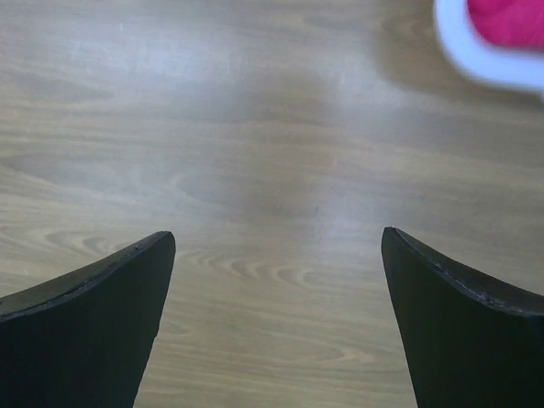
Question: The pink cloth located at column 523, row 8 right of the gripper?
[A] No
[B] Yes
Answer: [B] Yes

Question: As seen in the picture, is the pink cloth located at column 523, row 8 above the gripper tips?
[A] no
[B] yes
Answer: [B] yes

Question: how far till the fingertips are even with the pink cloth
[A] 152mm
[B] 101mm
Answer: [A] 152mm

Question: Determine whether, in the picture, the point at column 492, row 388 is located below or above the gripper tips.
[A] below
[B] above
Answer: [A] below

